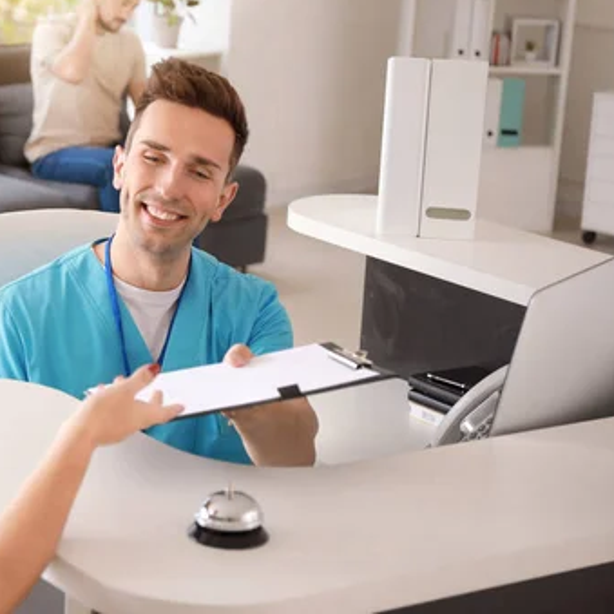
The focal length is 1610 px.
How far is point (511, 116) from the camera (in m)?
6.969
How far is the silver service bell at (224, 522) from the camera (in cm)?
160.1
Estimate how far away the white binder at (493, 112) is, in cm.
687.1
